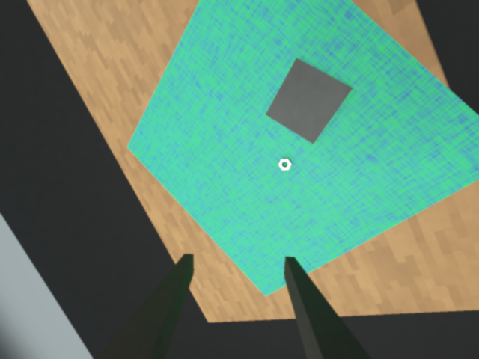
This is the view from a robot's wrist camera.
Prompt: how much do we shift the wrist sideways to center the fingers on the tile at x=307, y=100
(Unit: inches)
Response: 3.6 in right

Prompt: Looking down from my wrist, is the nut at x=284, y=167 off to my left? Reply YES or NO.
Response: NO

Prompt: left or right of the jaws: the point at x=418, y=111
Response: Right

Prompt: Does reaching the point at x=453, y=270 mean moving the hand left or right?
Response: Right

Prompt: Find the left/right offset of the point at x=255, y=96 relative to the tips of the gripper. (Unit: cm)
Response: 2.2 cm right

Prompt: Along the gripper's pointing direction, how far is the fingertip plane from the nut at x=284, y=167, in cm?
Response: About 22.2 cm

